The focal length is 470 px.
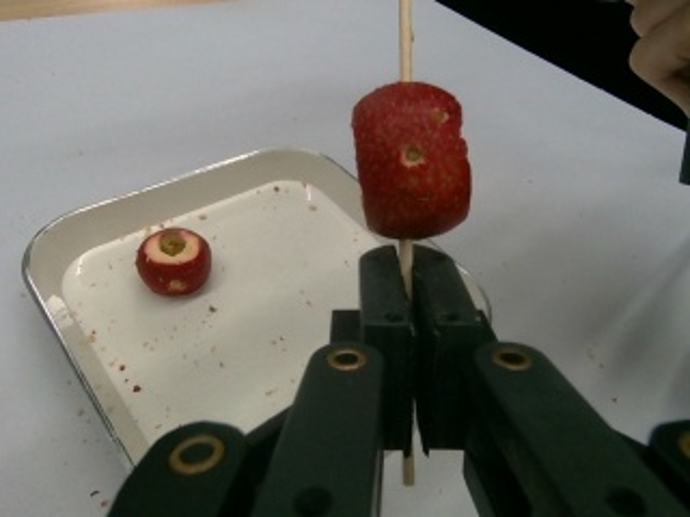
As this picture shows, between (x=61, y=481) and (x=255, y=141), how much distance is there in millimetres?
203

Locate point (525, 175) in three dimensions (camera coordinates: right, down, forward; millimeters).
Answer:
(121, -56, 311)

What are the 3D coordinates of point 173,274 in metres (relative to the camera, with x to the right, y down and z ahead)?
(-0.068, 0.006, 0.187)

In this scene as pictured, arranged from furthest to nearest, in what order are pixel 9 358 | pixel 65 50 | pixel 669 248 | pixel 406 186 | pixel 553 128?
pixel 553 128 → pixel 65 50 → pixel 669 248 → pixel 9 358 → pixel 406 186

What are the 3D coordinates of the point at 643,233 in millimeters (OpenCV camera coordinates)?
(186, -15, 286)

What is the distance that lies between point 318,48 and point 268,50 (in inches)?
1.73

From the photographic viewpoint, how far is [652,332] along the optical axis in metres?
0.229

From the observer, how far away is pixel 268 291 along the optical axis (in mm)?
206

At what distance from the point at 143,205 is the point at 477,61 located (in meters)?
0.345

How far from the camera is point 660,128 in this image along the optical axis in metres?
0.395

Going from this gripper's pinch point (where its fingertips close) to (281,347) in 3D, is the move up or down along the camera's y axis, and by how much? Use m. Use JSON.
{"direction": "down", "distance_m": 0.028}

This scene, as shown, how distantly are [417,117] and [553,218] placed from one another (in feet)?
0.783

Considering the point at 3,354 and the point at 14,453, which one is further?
the point at 3,354

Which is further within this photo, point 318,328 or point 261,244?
point 261,244

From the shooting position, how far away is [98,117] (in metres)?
0.279

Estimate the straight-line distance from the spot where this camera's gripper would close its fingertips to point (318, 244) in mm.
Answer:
121

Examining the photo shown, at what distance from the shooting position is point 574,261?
0.258 meters

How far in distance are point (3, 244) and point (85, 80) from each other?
0.148 meters

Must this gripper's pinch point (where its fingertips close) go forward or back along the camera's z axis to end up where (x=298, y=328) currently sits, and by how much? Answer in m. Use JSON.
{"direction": "forward", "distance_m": 0.082}

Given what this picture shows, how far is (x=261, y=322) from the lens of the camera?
19.5 cm

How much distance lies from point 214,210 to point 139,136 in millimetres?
80

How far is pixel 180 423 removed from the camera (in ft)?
0.530

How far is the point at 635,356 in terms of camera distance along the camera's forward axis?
21.7 centimetres

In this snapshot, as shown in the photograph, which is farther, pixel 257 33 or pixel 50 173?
pixel 257 33

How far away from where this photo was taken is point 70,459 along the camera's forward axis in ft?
0.496

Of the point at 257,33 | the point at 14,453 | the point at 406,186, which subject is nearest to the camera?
the point at 406,186

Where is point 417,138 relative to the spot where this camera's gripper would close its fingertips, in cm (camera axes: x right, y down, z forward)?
(0.0, -2.6, -4.0)
